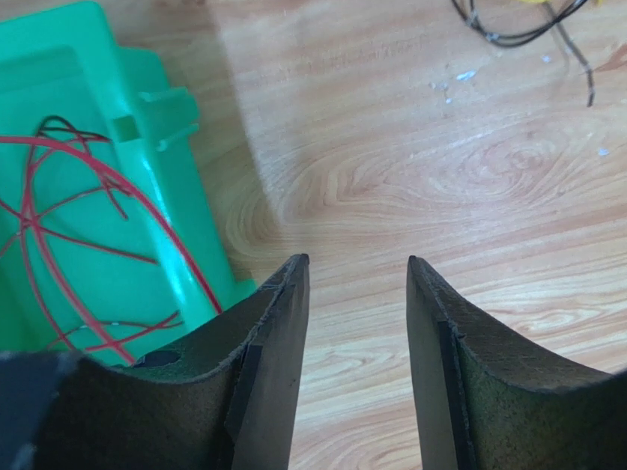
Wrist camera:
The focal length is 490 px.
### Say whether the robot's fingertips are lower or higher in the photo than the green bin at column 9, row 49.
The robot's fingertips are lower in the photo.

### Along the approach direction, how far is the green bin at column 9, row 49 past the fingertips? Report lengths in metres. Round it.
The green bin at column 9, row 49: 0.03 metres.

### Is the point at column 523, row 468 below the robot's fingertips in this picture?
Yes.

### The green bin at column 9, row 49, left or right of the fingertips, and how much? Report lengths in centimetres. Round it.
I'd say 9 centimetres left.

